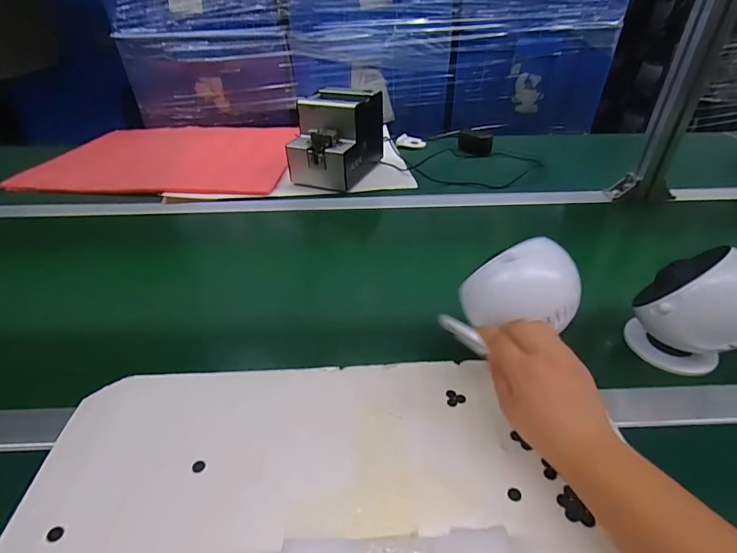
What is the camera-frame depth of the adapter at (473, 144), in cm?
94.3
